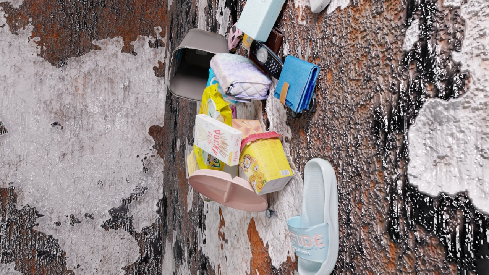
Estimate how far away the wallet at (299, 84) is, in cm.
77.0
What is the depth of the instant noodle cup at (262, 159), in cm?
85.7
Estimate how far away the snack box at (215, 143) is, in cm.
87.4
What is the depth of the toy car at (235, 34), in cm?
119.5
